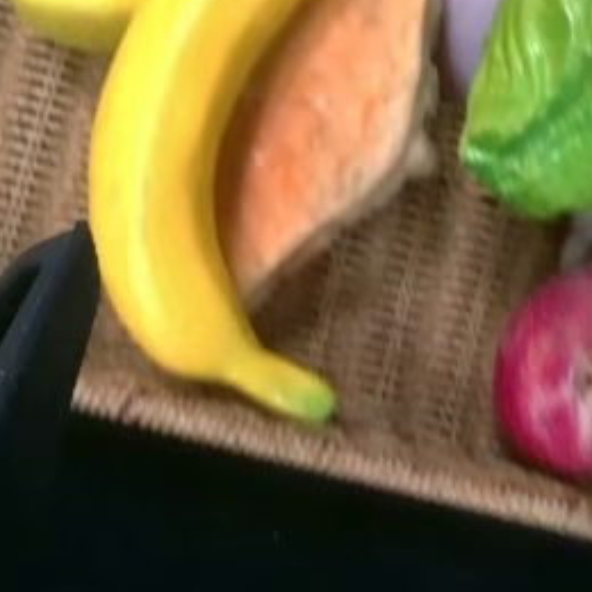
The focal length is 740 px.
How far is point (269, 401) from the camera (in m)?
0.210
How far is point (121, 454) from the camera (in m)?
0.262
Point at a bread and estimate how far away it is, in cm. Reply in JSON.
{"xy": [326, 144], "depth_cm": 21.8}
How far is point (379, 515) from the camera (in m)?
0.272
